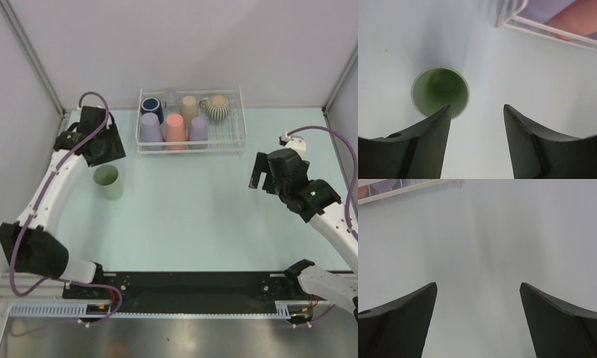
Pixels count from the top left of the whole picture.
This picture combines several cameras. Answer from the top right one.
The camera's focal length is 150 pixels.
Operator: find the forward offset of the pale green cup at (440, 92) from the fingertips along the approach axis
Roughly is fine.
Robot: 135 millimetres
